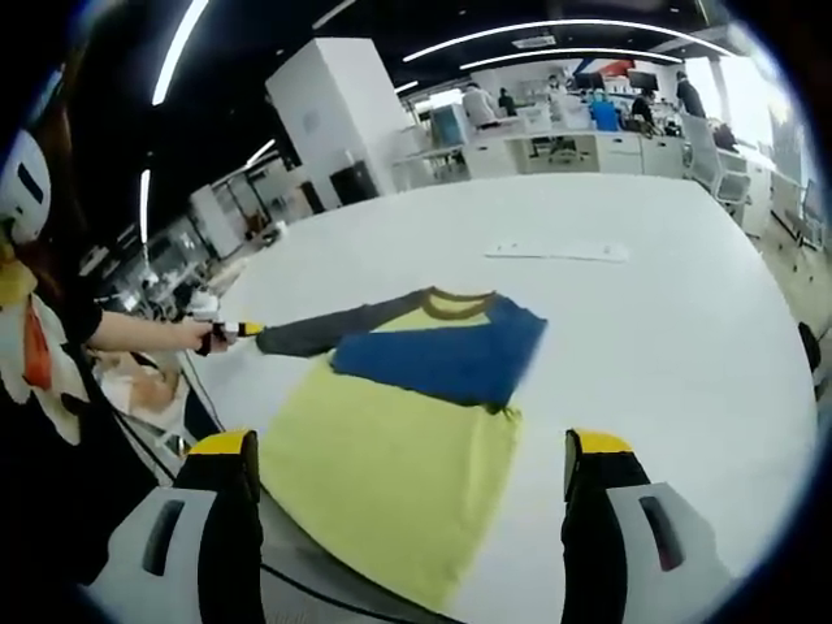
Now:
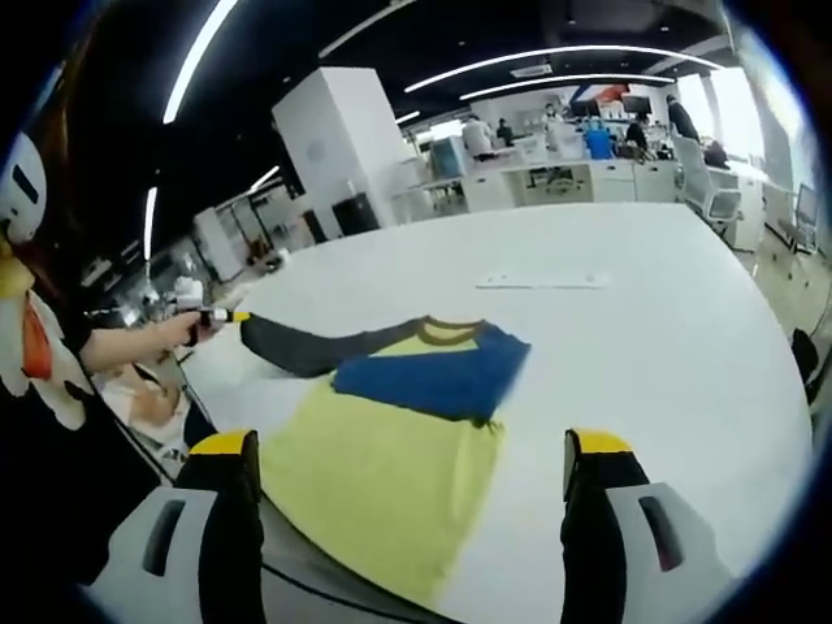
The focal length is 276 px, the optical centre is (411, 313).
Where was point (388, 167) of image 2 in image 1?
[386, 135]
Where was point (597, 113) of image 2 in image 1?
[601, 86]
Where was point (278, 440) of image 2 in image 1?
[277, 425]
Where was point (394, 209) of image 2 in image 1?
[394, 177]
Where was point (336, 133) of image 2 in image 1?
[332, 103]
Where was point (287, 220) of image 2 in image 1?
[285, 193]
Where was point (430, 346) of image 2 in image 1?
[438, 321]
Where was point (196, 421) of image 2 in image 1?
[196, 409]
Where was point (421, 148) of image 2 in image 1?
[421, 117]
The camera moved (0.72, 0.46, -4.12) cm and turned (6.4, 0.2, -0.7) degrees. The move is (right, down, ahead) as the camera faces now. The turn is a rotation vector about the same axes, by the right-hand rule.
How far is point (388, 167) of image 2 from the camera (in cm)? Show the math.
Same point in image 1: (386, 135)
Lens distortion: too large to triangulate
Estimated depth ≈ 294.4 cm
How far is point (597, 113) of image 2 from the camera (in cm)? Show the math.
Same point in image 1: (601, 86)
Lens distortion: too large to triangulate
Estimated depth ≈ 342.9 cm
